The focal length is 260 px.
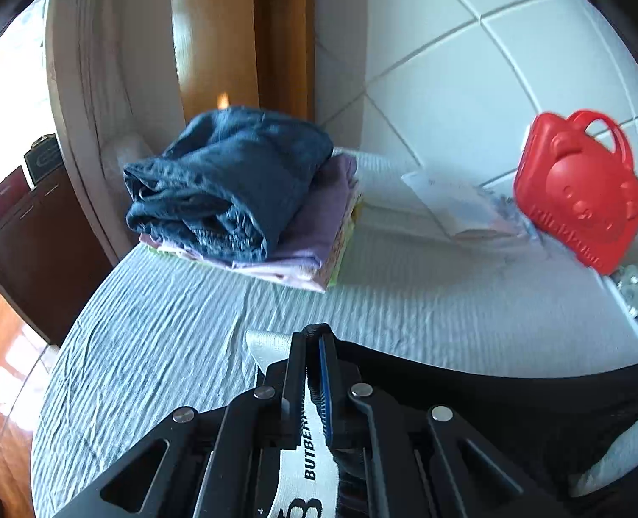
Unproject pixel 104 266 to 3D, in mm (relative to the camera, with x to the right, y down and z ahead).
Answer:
(-1138, 19, 1048)

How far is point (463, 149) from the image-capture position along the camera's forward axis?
654 millimetres

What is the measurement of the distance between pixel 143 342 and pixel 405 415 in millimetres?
254

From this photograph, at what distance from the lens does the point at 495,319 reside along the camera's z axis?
0.246 m

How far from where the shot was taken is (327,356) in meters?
0.096

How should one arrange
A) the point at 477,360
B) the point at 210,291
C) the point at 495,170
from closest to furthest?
the point at 477,360, the point at 210,291, the point at 495,170

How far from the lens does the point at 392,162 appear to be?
1.803 ft

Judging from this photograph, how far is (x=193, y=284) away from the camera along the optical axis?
0.895 feet

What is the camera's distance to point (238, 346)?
0.220 metres

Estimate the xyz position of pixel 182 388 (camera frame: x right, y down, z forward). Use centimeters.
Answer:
(-11.8, 11.1, 18.4)

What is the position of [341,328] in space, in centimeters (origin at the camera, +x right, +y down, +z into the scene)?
(2.2, 6.5, 23.9)

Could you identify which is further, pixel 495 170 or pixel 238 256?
pixel 495 170

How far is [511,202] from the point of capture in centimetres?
46.3

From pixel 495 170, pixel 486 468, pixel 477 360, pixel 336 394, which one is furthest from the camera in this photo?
pixel 495 170

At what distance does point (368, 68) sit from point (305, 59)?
0.186m

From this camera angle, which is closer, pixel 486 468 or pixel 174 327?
pixel 486 468

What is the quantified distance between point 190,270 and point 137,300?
0.252 ft

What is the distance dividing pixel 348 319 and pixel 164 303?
0.200m

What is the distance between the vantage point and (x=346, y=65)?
614 mm

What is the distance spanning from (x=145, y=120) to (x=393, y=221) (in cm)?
125.0

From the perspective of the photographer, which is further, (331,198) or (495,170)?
(495,170)

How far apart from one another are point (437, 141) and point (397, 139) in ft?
0.410

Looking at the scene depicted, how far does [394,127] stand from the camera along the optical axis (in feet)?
2.288
